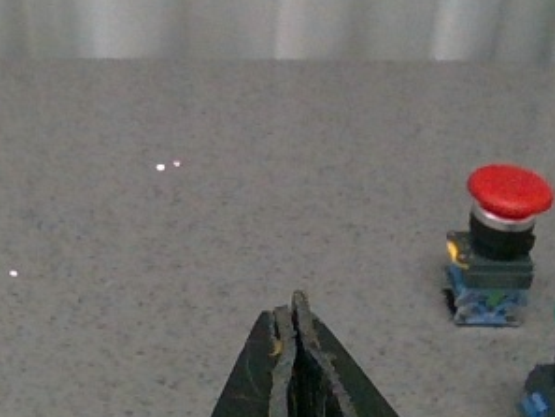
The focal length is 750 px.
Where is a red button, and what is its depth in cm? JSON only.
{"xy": [509, 193], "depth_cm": 33.5}
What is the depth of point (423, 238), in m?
0.43
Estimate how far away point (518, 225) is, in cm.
33.6
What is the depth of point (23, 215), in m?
0.45
